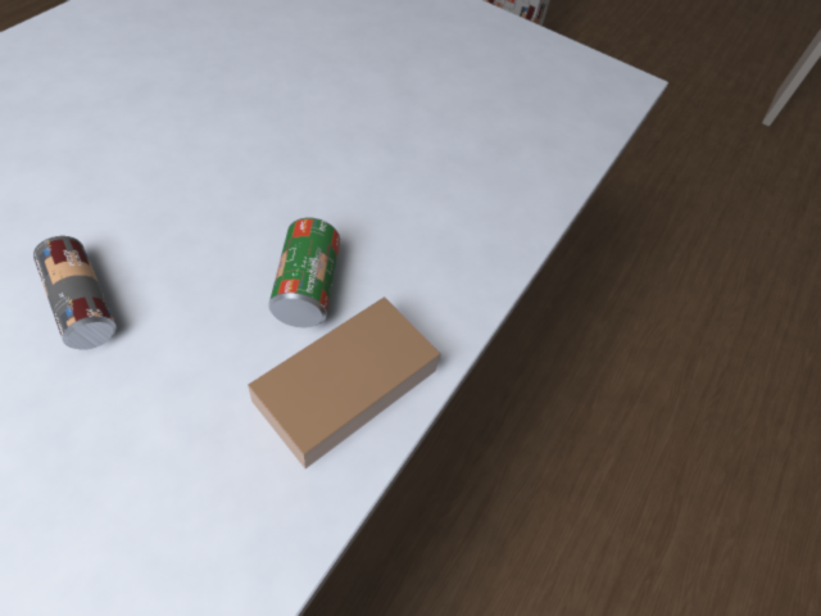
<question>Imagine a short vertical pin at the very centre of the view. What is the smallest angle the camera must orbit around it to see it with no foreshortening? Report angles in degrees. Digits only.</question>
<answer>55</answer>
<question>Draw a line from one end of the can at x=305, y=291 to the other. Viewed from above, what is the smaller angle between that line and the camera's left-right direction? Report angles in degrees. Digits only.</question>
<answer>86</answer>
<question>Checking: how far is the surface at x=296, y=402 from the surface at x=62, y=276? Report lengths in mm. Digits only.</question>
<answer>297</answer>
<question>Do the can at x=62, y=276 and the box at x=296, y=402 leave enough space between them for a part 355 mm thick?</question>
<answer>No.</answer>
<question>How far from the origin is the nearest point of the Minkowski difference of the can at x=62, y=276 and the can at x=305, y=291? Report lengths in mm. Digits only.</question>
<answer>165</answer>
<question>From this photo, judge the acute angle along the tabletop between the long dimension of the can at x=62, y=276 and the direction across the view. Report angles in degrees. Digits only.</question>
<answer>59</answer>
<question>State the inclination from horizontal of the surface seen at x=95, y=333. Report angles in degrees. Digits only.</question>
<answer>90</answer>
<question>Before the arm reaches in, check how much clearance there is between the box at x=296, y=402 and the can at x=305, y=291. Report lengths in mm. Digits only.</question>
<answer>25</answer>
